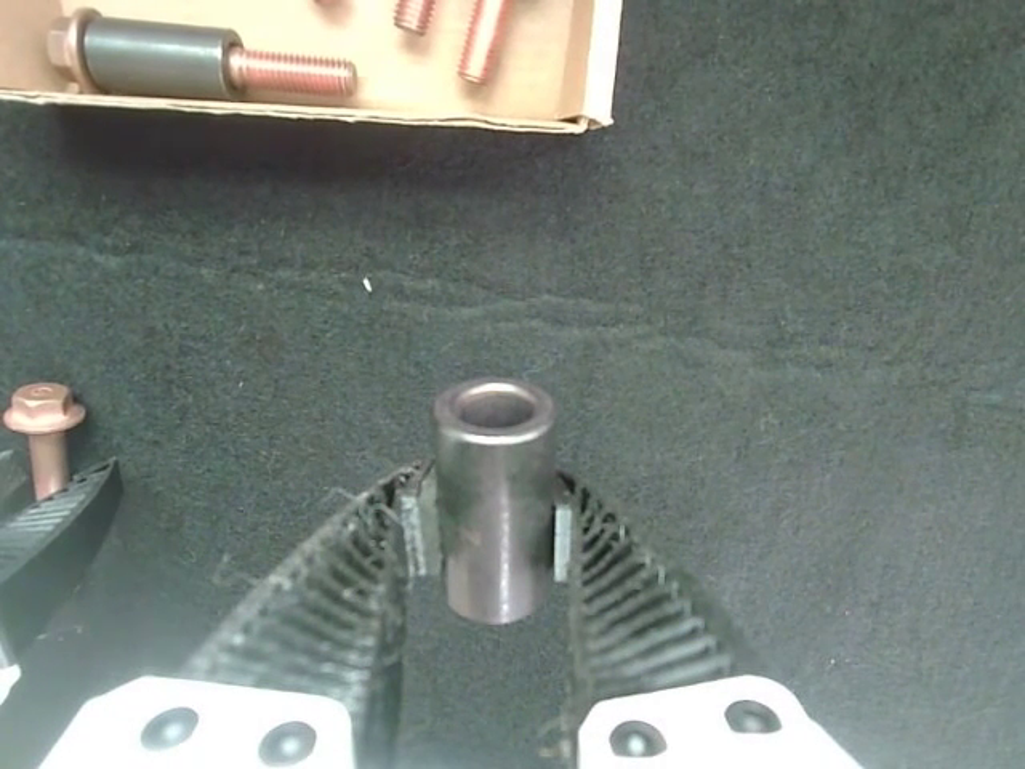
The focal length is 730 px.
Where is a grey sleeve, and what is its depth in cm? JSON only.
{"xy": [494, 499], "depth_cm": 11.4}
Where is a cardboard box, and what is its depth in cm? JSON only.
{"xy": [322, 108], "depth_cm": 17.8}
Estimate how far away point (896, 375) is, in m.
0.221
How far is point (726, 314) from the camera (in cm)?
21.9
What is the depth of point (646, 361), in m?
0.226
